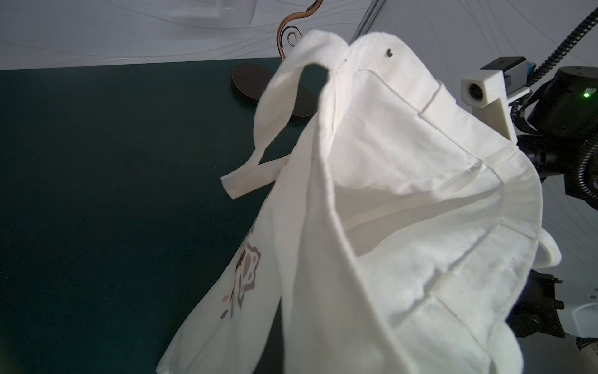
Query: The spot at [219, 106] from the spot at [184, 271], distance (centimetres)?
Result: Approx. 31.2 centimeters
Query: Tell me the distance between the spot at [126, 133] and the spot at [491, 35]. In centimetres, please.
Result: Approx. 83.1 centimeters
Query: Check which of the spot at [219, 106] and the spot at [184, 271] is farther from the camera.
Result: The spot at [219, 106]
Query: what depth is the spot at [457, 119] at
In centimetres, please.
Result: Approx. 13.6 centimeters
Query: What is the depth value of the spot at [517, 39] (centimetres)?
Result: Approx. 48.2 centimeters
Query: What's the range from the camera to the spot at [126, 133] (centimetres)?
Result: Approx. 35.6 centimeters
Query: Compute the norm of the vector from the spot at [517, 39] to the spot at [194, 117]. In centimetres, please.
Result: Approx. 74.4 centimeters
